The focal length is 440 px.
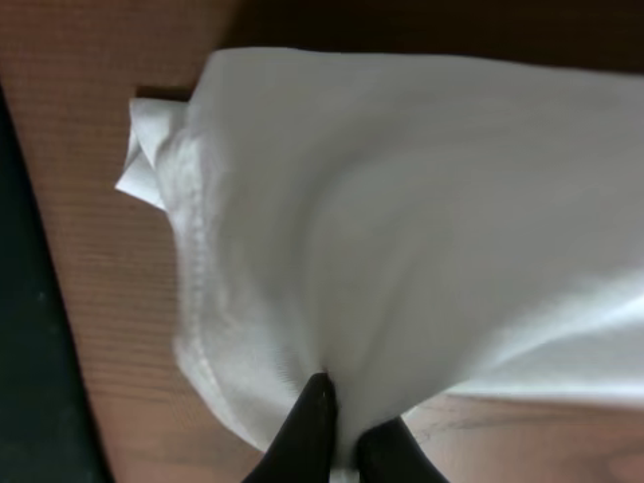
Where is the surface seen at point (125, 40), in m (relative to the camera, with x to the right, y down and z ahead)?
(-0.061, -0.062, 0.137)

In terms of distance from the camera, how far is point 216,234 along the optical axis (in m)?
0.153

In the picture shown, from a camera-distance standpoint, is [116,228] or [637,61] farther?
[116,228]

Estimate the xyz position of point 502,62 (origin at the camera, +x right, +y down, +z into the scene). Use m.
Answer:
(0.056, -0.056, 0.132)

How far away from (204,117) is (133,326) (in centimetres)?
10.0

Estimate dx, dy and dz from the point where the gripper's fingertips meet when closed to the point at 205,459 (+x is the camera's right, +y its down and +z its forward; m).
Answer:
(-0.064, 0.080, 0.133)

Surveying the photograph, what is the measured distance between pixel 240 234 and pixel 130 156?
47 millimetres

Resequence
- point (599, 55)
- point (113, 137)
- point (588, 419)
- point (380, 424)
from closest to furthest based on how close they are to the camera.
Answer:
point (380, 424) → point (599, 55) → point (113, 137) → point (588, 419)

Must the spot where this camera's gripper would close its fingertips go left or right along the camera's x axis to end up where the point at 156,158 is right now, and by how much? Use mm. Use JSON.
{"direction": "left", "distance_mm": 59}

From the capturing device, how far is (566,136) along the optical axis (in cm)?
13.9

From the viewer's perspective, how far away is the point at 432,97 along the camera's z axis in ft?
0.440

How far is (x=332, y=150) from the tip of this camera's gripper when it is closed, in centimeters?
7.6

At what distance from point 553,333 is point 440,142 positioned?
0.095m

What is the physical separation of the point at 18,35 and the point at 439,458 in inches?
9.84

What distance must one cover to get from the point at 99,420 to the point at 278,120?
177mm

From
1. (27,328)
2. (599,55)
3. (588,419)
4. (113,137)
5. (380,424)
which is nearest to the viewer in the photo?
(380,424)

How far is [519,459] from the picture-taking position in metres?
0.221

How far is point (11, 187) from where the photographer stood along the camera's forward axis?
0.517 feet

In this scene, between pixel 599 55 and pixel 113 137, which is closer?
pixel 599 55

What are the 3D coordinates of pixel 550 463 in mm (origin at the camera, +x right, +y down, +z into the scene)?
(121, 117, 222)

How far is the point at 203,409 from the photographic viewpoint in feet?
0.694

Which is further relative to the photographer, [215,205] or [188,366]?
[188,366]

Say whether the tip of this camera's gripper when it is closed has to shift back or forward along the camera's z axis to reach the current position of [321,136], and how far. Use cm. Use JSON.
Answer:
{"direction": "forward", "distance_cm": 4.3}

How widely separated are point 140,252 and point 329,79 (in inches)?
3.87

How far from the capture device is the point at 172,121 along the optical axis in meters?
0.144

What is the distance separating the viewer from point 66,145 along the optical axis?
0.154 meters

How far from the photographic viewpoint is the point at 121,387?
0.676 ft
